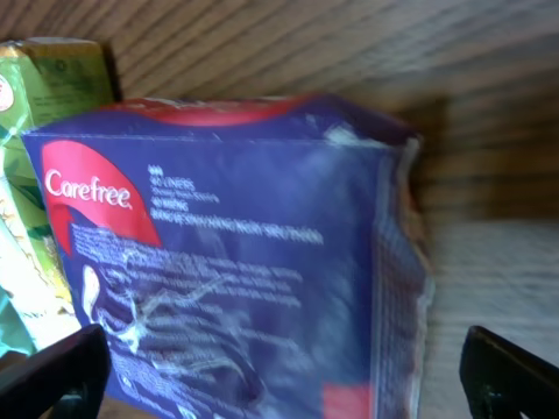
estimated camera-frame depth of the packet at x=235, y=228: 4 in.
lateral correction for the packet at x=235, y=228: Left.
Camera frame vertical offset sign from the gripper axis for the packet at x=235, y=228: Up.
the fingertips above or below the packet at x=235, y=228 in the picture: Below.
